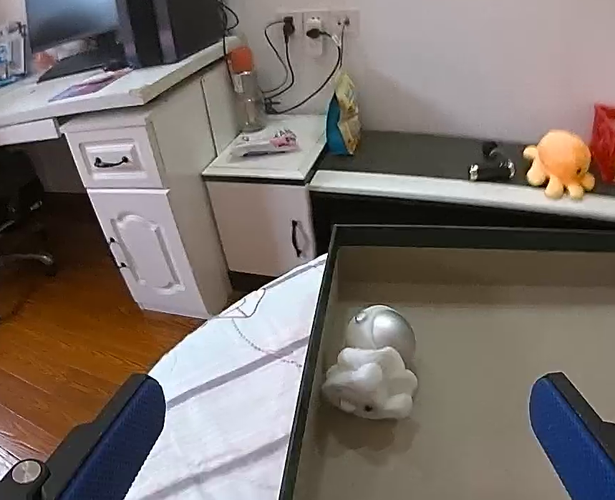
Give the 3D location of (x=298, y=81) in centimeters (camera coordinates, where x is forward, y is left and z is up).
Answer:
(131.5, 3.3, 52.8)

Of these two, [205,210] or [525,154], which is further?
[205,210]

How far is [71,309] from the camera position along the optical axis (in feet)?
4.692

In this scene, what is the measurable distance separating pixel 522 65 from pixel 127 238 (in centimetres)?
124.0

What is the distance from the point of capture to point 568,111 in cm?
111.6

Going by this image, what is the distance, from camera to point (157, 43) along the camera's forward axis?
102.2cm

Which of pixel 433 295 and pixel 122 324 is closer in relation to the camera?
pixel 433 295

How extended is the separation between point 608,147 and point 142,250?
134.3 cm

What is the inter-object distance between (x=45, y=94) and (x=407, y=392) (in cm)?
132.8

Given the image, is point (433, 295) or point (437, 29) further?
point (437, 29)

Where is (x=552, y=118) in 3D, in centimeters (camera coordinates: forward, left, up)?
(114.8, -73.6, 40.3)

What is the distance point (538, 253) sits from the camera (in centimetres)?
30.6

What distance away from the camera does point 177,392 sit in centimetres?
28.3

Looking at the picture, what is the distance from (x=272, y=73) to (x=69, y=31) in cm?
74.9

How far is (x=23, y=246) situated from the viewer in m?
1.685

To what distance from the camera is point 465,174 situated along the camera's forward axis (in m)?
1.078

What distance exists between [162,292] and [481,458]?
1.209 metres

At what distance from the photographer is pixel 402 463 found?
0.745ft

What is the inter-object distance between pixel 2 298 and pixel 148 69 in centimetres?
117.6

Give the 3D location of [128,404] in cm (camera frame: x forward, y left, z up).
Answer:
(9.2, 4.2, -3.5)

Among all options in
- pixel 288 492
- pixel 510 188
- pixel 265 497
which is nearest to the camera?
pixel 288 492

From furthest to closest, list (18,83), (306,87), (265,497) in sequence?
(18,83), (306,87), (265,497)

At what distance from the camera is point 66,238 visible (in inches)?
70.89
